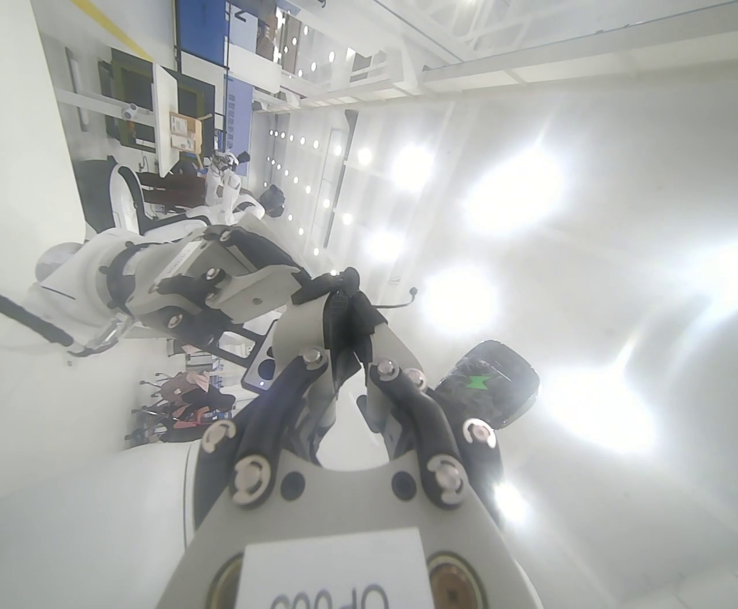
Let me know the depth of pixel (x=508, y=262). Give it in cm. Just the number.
258.2
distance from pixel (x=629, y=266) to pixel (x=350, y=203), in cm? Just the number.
436.5
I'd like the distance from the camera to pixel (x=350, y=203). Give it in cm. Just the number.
525.9
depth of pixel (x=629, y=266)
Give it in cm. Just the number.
182.4
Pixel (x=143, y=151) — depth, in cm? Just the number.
280.9
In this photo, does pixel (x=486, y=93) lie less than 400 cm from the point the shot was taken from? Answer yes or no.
yes
